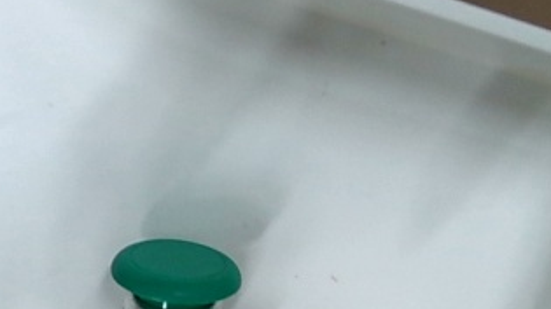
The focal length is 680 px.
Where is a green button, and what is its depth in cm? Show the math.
Position in the image: (179, 278)
Edge pixels: (112, 277), (240, 277)
Size in the image = 240 − 112 = 128 px
Physical size ≈ 3.7 cm
Depth = focal length × physical size / size in the image = 680 × 3.7 / 128 = 19.7 cm
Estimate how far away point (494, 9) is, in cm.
29.1
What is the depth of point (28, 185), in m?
0.211
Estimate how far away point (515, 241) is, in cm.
23.0
